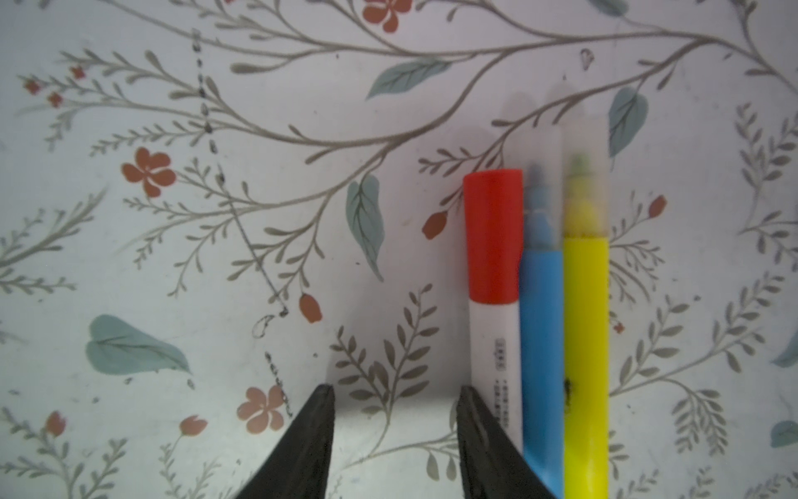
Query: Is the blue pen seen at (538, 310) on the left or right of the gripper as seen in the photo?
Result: right
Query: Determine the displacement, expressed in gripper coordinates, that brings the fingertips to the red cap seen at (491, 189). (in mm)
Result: right 30 millimeters, up 63 millimeters and forward 19 millimeters
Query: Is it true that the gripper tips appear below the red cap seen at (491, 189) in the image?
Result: yes
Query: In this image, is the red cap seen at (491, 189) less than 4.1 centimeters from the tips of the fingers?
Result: no
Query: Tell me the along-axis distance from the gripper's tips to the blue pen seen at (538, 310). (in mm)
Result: 8 millimeters
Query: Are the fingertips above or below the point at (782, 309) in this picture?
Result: below
